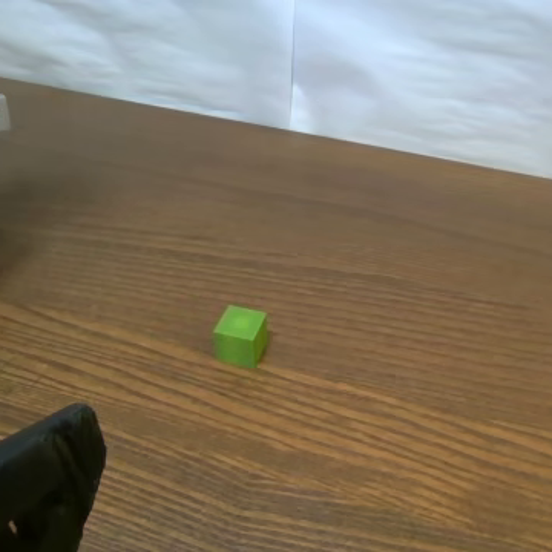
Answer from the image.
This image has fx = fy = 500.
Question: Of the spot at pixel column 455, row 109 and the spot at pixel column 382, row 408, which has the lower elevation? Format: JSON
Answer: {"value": "spot at pixel column 382, row 408"}

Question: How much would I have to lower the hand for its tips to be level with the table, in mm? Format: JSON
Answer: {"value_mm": 163}

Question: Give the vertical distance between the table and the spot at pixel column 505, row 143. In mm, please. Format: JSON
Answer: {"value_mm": 34}

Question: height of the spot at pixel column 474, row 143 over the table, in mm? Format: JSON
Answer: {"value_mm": 28}

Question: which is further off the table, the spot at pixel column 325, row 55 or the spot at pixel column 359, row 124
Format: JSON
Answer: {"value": "spot at pixel column 325, row 55"}

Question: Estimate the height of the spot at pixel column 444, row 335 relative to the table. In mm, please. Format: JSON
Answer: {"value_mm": 0}

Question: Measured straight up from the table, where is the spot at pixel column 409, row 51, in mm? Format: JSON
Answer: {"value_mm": 118}

